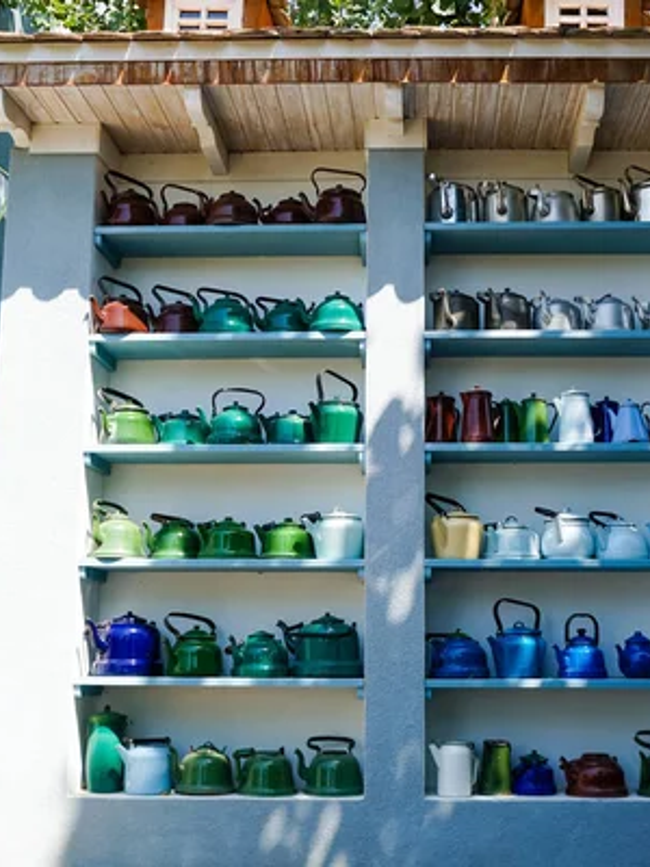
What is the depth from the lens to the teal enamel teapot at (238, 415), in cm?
420.7
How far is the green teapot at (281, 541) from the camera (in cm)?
409.8
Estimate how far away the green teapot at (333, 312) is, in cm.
425.0
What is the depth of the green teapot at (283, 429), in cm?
421.1
